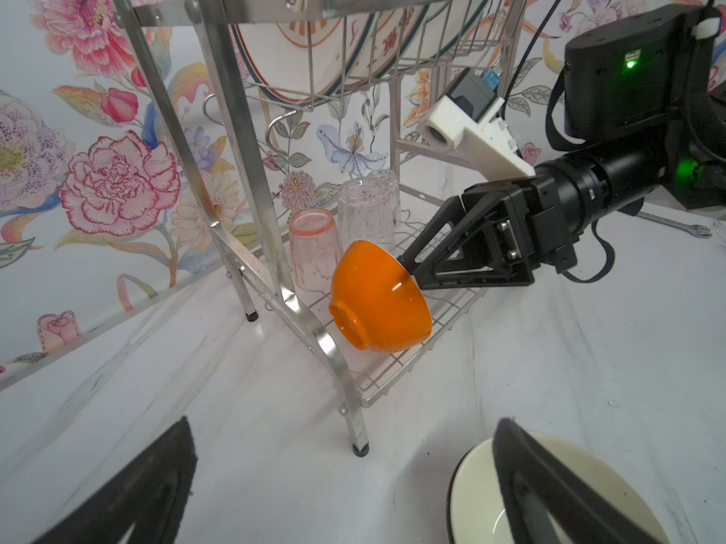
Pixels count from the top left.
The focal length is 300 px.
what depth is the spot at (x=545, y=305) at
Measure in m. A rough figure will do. 0.43 meters
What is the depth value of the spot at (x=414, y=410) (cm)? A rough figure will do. 33 centimeters
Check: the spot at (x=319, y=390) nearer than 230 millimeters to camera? no
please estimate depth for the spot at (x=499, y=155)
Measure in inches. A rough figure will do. 9 inches
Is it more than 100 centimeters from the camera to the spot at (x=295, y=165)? no
